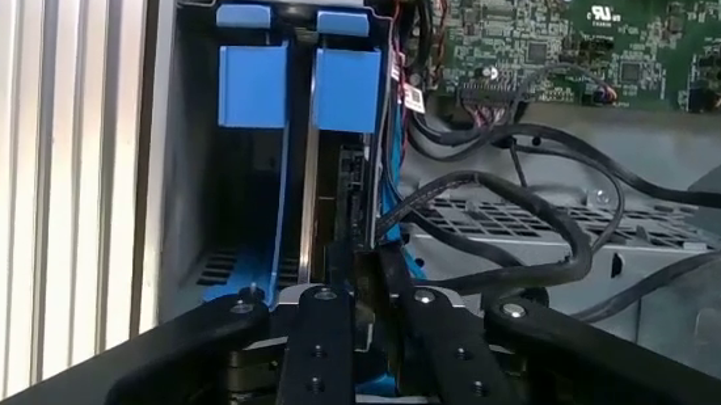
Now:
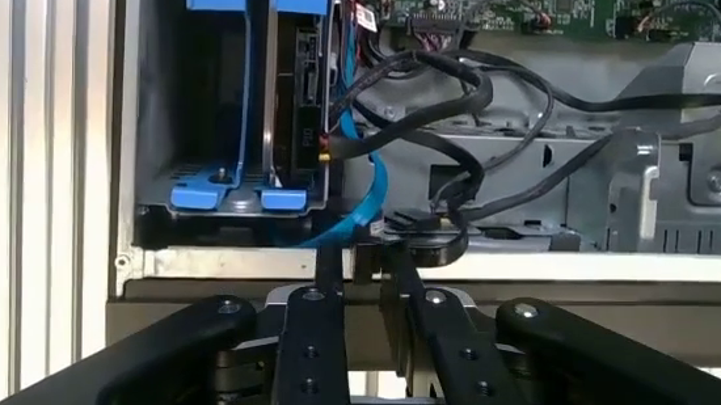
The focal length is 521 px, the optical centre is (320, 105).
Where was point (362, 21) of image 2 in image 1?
[409, 103]
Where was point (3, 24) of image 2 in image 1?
[31, 84]
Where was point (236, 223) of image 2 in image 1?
hidden
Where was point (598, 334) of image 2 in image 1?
on the gripper
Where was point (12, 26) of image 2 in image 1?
[41, 87]
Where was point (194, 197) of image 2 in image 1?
hidden
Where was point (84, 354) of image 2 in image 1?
out of view
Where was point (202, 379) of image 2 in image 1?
on the gripper
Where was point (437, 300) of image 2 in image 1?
on the gripper
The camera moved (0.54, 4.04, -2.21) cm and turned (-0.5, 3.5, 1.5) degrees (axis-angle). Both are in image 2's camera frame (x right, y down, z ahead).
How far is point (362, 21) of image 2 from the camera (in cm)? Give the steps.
In image 1: (409, 103)
Lens distortion: small
Corrected for the turn = (409, 103) rotated by (0.5, -3.5, -1.5) degrees = (376, 97)
Disparity in y = 97 − 21 = 76 px
Pixels from centre = 97 − 105 = -8 px
Depth = (focal length × move down − pixels from centre × move ahead) / disparity = (521 × 4.04 − (-8) × (-2.21)) / 76 = (2104.84 − 17.68) / 76 = 2087.16 / 76 = 27.5 cm
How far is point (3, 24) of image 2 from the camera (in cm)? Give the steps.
In image 1: (31, 84)
Lens distortion: small
Corrected for the turn = (31, 84) rotated by (0.5, -3.5, -1.5) degrees = (-13, 87)
Disparity in y = 87 − 24 = 63 px
Pixels from centre = 87 − 105 = -18 px
Depth = (focal length × move down − pixels from centre × move ahead) / disparity = (521 × 4.04 − (-18) × (-2.21)) / 63 = (2104.84 − 39.78) / 63 = 2065.06 / 63 = 32.8 cm
